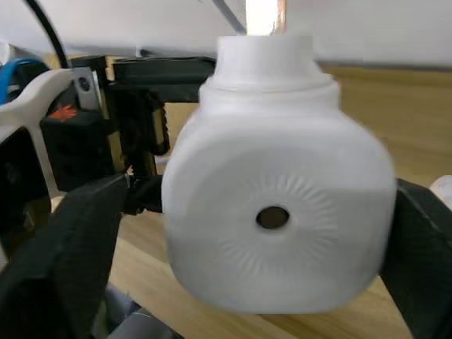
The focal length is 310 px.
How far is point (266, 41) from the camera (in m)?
0.068
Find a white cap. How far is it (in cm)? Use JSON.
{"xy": [273, 63], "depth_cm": 6.9}
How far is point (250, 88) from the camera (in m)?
0.071
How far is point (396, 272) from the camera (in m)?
0.077
